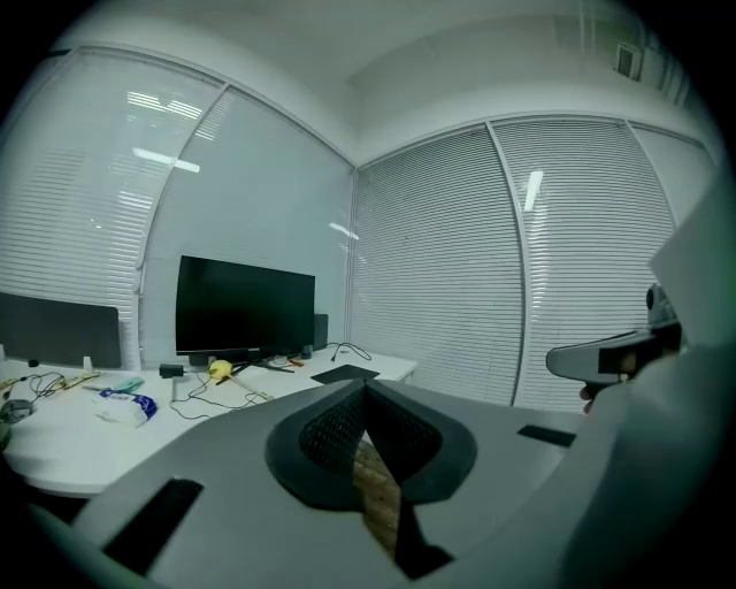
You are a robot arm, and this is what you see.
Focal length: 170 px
I'm trying to figure out if pixel column 475, row 377 or pixel column 454, row 175 is closer to the camera. Which?
1) pixel column 475, row 377 2) pixel column 454, row 175
1

How far into the scene is pixel column 419, row 337, counting from the camera?
1) 59 centimeters 2) 98 centimeters
2

Measure pixel column 395, row 224 to pixel column 432, row 292, straight line.
1) 54 centimeters 2) 14 centimeters 3) 28 centimeters 4) 8 centimeters
1

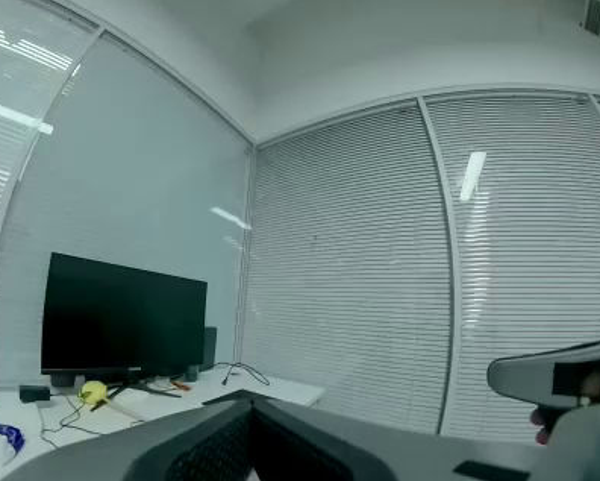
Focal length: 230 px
I'm trying to figure out if pixel column 128, row 126 or pixel column 320, row 245 is closer to the camera. Which?
1) pixel column 128, row 126 2) pixel column 320, row 245
1

How far into the scene is pixel column 455, row 178, counting from the camera?
1) 24 centimeters 2) 106 centimeters 3) 226 centimeters 4) 50 centimeters
2

Measure pixel column 378, row 316 to pixel column 235, row 100, straight line.
1) 111 centimeters 2) 166 centimeters
2

